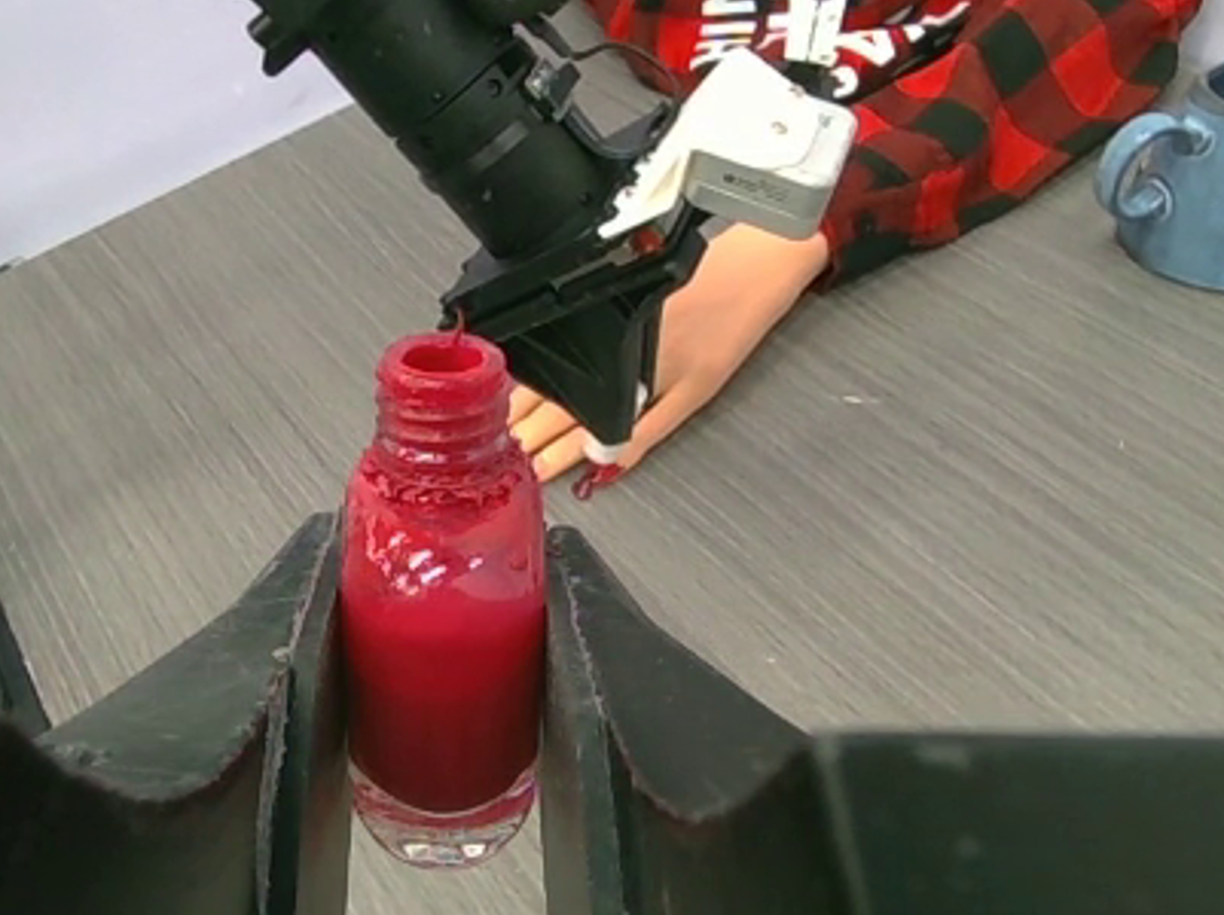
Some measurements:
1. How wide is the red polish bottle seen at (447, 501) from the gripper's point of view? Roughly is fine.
2 cm
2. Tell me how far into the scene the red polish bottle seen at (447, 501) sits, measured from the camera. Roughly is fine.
11 cm
